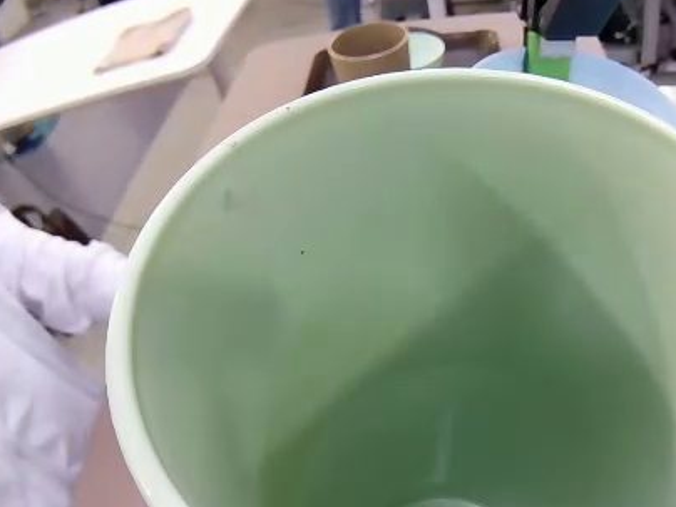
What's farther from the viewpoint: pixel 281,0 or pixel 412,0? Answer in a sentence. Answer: Pixel 281,0 is more distant.
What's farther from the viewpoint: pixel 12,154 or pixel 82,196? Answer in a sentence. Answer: Pixel 12,154 is more distant.
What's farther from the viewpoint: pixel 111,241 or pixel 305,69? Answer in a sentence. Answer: Pixel 111,241 is more distant.
